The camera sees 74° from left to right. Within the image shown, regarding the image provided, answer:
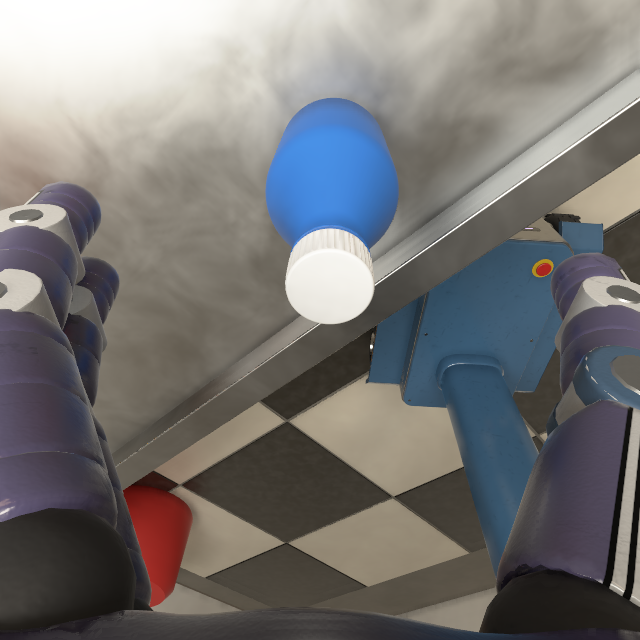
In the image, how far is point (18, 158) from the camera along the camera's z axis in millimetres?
276

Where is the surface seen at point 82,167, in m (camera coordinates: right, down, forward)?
(-0.157, -0.101, 0.278)

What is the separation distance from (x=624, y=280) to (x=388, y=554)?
2702mm

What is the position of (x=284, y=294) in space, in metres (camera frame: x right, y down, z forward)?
(-0.028, -0.020, 0.333)

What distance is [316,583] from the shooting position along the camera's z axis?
268.5 centimetres

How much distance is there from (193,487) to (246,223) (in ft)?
6.771

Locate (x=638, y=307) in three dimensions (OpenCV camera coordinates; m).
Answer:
(0.074, -0.003, 0.099)

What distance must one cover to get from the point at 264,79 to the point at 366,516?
2274 mm

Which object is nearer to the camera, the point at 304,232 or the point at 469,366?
the point at 304,232

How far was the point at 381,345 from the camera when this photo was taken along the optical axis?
4.035 ft

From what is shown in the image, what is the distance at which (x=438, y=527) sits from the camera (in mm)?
2227

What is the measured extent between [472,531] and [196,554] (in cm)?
158.4

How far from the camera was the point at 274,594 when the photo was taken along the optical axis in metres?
2.807

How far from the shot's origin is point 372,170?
18.0 centimetres

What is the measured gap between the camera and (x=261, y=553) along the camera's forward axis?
2478 millimetres

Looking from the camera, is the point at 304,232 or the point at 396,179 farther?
the point at 396,179

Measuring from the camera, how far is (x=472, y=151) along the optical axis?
0.265m

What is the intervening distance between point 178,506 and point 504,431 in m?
1.736

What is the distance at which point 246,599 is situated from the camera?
2.891 m

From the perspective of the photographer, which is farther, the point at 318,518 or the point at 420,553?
the point at 420,553

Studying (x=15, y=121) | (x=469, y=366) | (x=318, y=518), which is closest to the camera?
(x=15, y=121)

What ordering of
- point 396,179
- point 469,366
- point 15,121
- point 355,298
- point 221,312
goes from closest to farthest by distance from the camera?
point 355,298
point 396,179
point 15,121
point 221,312
point 469,366

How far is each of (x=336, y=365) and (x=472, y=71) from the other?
135.5cm
